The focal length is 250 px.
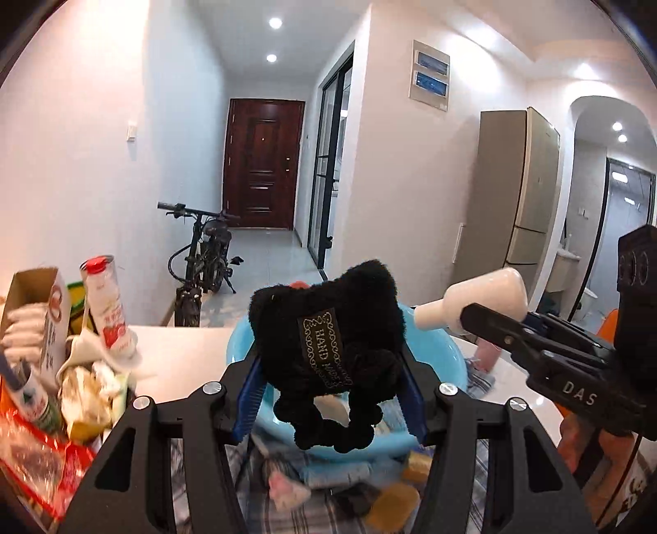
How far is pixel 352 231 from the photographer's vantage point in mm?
1570

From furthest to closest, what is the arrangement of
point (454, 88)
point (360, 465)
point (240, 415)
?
1. point (454, 88)
2. point (360, 465)
3. point (240, 415)

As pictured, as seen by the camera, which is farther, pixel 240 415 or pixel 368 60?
pixel 368 60

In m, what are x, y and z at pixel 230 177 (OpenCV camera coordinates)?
(-1.508, -1.506, 3.514)

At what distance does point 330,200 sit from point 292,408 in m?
2.515

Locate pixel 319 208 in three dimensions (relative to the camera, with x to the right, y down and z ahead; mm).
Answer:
(-83, -724, 2717)

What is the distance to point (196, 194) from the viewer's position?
2195 mm

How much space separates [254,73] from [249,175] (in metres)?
1.611

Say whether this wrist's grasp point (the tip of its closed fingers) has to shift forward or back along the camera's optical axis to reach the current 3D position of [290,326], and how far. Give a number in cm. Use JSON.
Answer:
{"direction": "back", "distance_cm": 3.6}

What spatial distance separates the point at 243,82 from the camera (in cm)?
286.2

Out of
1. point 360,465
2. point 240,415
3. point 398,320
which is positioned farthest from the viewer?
point 360,465

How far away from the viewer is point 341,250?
1.666m

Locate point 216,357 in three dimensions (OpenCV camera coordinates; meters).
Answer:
(-0.201, 0.151, 0.410)

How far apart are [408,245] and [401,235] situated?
0.100m

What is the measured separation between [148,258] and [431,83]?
7.017ft

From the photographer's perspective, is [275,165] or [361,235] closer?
[361,235]

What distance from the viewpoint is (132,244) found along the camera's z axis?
1045 millimetres

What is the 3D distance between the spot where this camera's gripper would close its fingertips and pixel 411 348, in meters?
0.293

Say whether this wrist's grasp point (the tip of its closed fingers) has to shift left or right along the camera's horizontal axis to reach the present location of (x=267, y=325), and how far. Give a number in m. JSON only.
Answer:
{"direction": "left", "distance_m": 0.023}

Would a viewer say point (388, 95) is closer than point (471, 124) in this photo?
Yes

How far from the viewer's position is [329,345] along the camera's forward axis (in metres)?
0.088

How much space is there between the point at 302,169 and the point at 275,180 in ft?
1.537

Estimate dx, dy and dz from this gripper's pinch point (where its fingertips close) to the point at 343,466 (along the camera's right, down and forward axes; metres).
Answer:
(0.018, 0.177, 0.088)

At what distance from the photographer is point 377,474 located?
0.738 feet

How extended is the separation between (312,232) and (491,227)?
209.3 cm

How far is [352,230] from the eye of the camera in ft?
5.141

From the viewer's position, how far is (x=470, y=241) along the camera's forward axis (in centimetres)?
164.6
